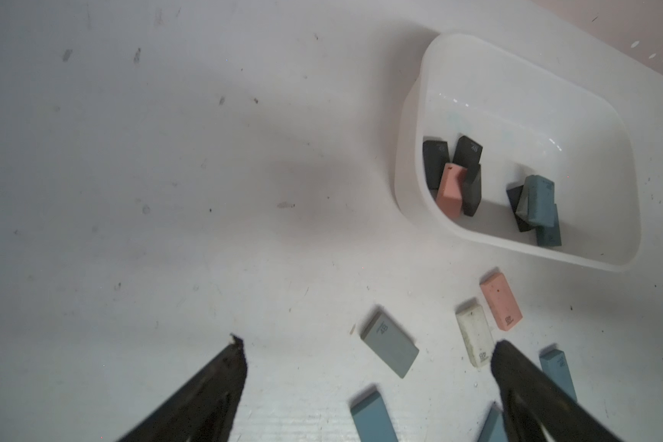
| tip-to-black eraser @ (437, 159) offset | Right 6.9 centimetres; up 1.5 centimetres; forward 17.7 centimetres |
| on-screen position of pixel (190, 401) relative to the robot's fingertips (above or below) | Below |
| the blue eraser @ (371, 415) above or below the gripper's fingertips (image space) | Below |
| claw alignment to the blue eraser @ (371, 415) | Right 0.4 centimetres; down 12.7 centimetres |
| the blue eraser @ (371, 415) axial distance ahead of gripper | 4.2 centimetres |
